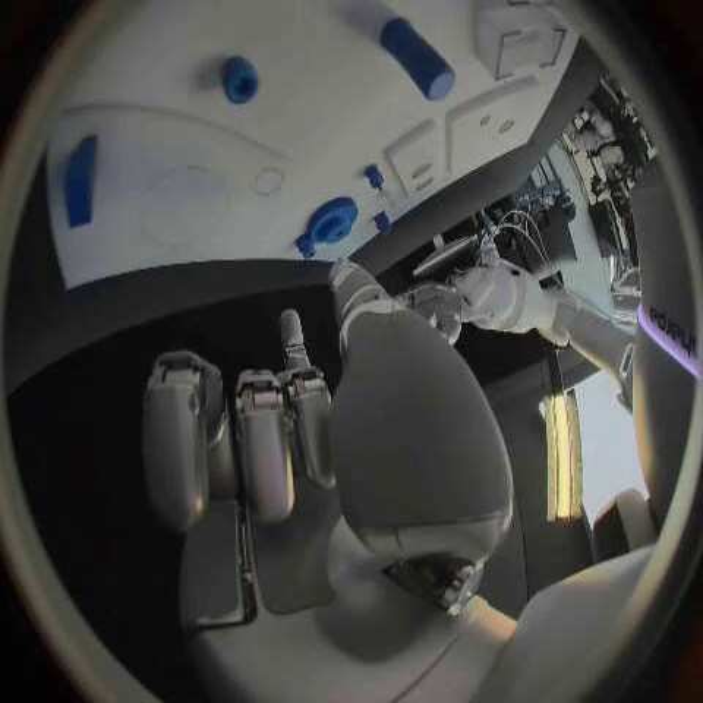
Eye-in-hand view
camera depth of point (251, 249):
0.188 m
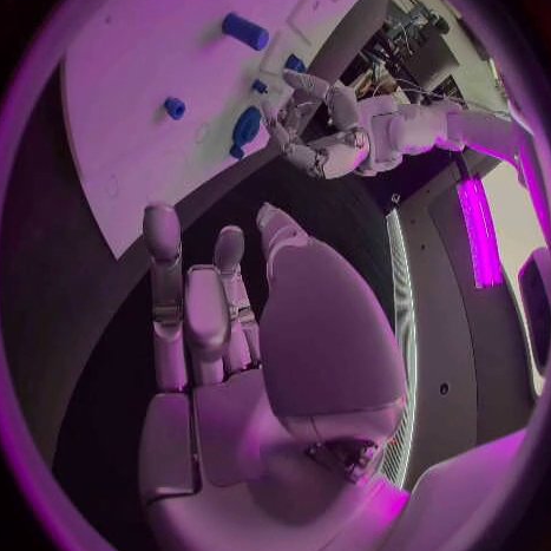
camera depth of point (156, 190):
0.147 m
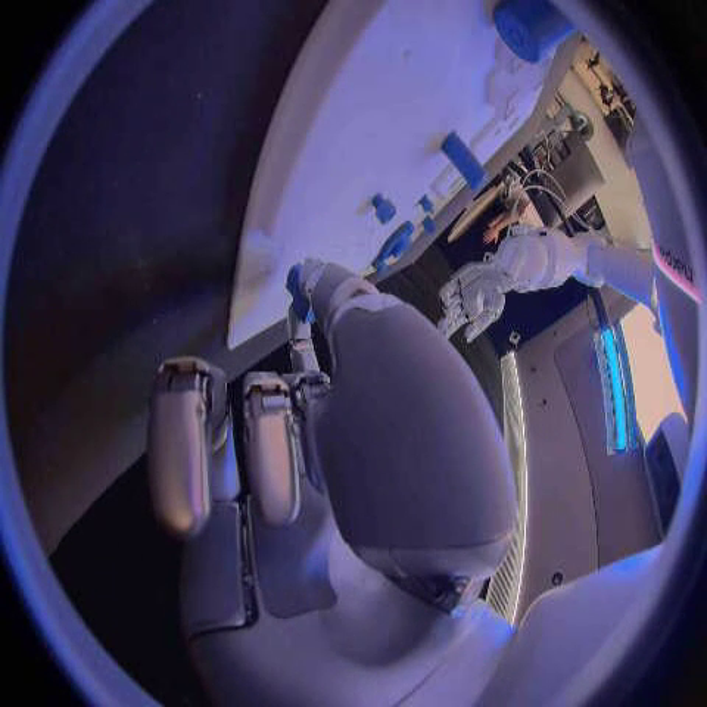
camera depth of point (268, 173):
0.065 m
